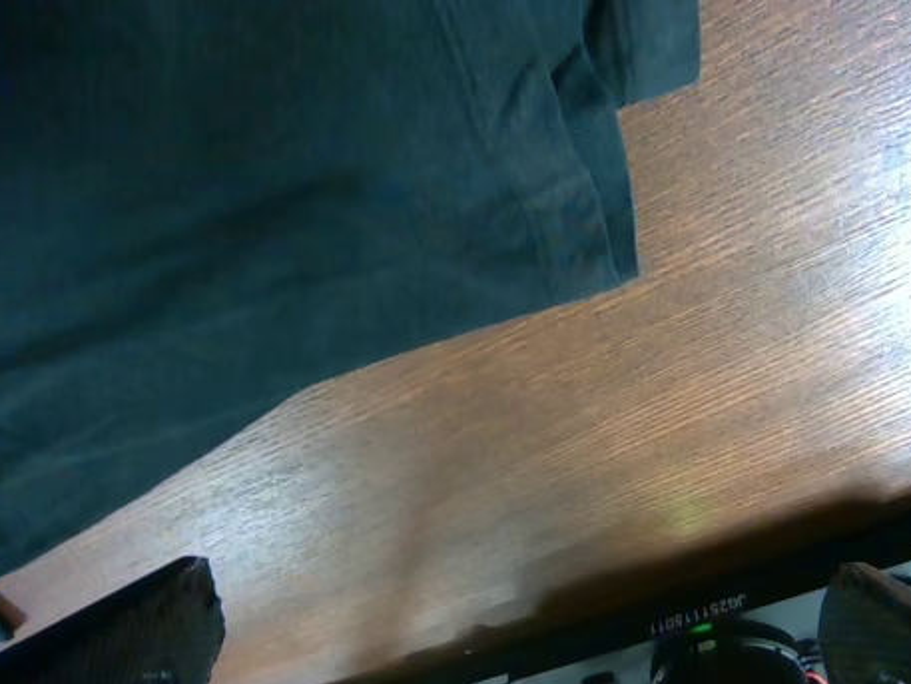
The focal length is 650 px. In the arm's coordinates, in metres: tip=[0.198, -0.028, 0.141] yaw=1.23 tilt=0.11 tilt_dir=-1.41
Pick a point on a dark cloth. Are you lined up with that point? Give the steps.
Dark cloth: at (232, 192)
Where the gripper would land: (565, 259)
Error right in the image ≈ -0.121 m
Error up in the image ≈ 0.020 m
Image right, in the arm's axes = (cos(yaw), sin(yaw)) = (cos(1.23), sin(1.23)) = (0.334, 0.942)
Image up, in the arm's axes = (-sin(yaw), cos(yaw)) = (-0.942, 0.334)
Move = error right × image right + error up × image up = -0.121 × (0.334, 0.942) + 0.020 × (-0.942, 0.334) = (-0.059, -0.107) m
Target = tip + move = (0.198, -0.028) + (-0.059, -0.107) = (0.139, -0.135) m
Length of the move = √((-0.059)² + (-0.107)²) = 0.122 m
Lined up (within 0.02 m)? 0.122 ≥ 0.02, so no
